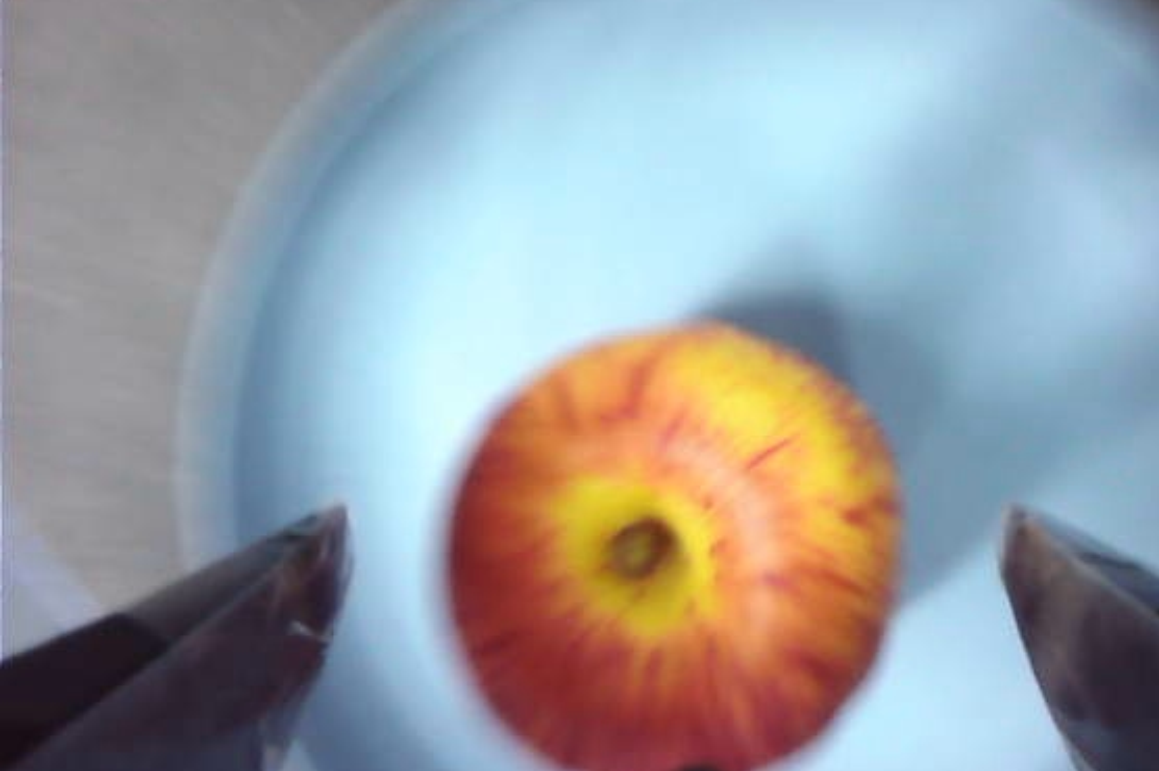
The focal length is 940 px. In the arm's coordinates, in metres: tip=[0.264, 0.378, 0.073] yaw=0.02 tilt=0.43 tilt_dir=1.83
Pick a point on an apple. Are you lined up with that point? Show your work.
Apple: pixel (674, 559)
Going straight down, the gripper lands at: (682, 530)
Offset right in the image ≈ 0.000 m
Offset up in the image ≈ -0.003 m
Image right, in the arm's axes = (cos(yaw), sin(yaw)) = (cos(0.02), sin(0.02)) = (1.000, 0.020)
Image up, in the arm's axes = (-sin(yaw), cos(yaw)) = (-0.020, 1.000)
Move = offset right * image right + offset up * image up = 0.000 * (1.000, 0.020) + (-0.003) * (-0.020, 1.000) = (0.000, -0.003) m
Goal = tip + move = (0.264, 0.378) + (0.000, -0.003) = (0.264, 0.375) m
Length of the move = sqrt(0.000^2 + (-0.003)^2) = 0.003 m
Lined up (within 0.02 m)? 0.003 < 0.02, so yes
